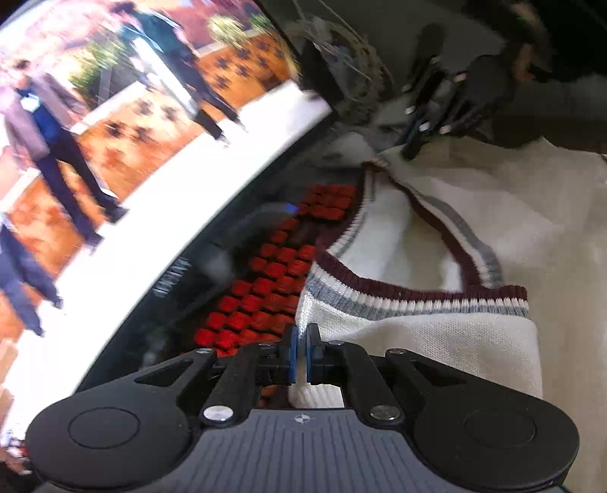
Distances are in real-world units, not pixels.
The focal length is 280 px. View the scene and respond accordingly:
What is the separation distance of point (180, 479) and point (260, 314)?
195 mm

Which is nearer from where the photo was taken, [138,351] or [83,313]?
[83,313]

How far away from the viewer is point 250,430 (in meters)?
0.054

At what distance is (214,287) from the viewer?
0.967ft

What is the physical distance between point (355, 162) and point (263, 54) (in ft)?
0.613

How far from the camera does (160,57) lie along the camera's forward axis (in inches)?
7.99

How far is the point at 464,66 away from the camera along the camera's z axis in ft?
0.590

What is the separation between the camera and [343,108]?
39.7cm

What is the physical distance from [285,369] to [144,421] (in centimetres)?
5.4

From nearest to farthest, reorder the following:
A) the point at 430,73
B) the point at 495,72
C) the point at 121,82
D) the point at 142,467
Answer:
the point at 142,467 → the point at 495,72 → the point at 121,82 → the point at 430,73

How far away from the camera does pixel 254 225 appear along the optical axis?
1.178 feet

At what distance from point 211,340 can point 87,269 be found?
0.127 metres

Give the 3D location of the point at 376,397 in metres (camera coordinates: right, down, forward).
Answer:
(0.019, 0.035, 0.066)

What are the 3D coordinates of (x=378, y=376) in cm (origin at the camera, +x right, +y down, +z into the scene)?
(2.3, 3.3, 7.7)

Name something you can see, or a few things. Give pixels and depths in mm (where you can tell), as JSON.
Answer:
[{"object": "red-keyed keyboard", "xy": [273, 273], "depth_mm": 257}, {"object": "large curved monitor", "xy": [151, 151], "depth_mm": 219}, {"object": "cream knitted V-neck vest", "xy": [474, 212]}]

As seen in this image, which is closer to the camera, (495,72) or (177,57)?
(495,72)

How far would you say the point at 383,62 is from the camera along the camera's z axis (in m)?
0.361

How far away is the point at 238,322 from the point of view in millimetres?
234
